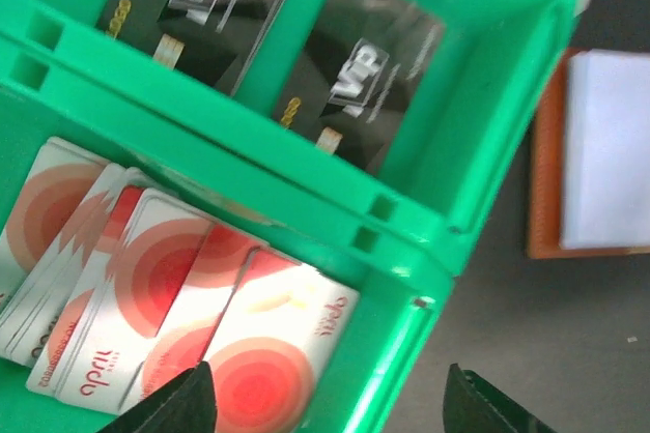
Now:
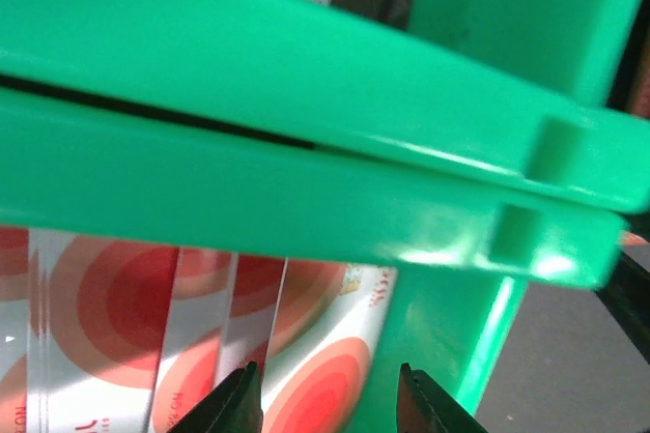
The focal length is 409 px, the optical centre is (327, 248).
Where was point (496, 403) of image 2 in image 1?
hidden
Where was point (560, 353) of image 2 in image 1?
[530, 355]
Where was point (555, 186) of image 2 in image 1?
moved
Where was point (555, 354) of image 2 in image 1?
[525, 355]
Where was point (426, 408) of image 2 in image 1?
on the gripper
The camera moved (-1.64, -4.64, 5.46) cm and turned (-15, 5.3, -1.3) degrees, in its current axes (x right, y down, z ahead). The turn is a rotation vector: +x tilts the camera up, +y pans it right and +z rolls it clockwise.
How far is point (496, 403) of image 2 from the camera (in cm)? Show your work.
Match in image 1: hidden, so can't triangulate
Estimated depth: about 17.8 cm
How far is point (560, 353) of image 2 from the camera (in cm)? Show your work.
Match in image 1: (530, 355)
Lens distortion: small
Corrected for the turn = (530, 355) rotated by (15, -5.3, 1.3) degrees = (478, 247)
Parallax in y = 247 - 353 = -106 px
Pixels from centre = 247 - 248 = -1 px
Depth = (focal length * move down - pixels from centre * move ahead) / parallax = (409 * (-4.64) - (-1) * 5.46) / (-106) = (-1897.76 - (-5.46)) / (-106) = -1892.3 / (-106) = 17.9 cm
